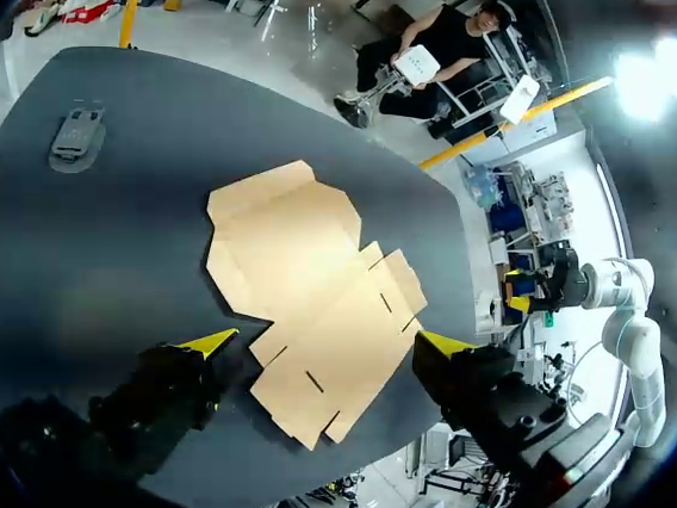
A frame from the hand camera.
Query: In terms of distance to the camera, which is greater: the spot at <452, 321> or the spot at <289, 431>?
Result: spot at <452, 321>
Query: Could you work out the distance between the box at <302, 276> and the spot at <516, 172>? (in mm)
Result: 4767
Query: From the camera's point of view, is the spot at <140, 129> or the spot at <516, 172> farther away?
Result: spot at <516, 172>
